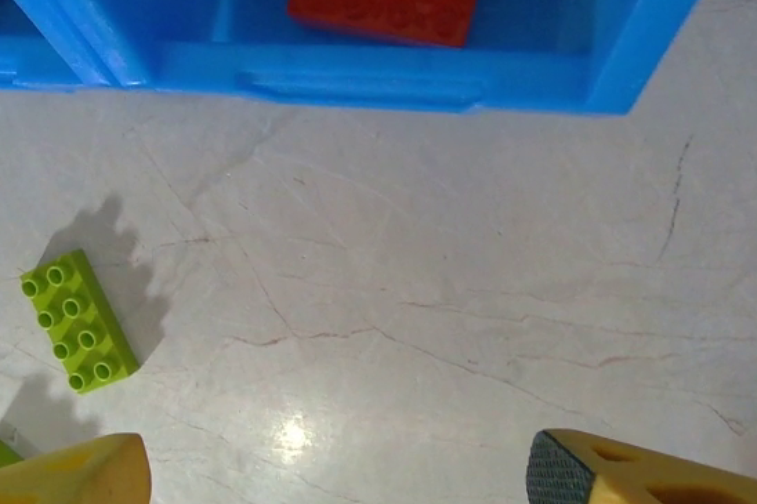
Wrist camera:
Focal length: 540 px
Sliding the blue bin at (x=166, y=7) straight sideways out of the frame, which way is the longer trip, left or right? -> right
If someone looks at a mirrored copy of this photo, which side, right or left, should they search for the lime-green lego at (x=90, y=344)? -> right
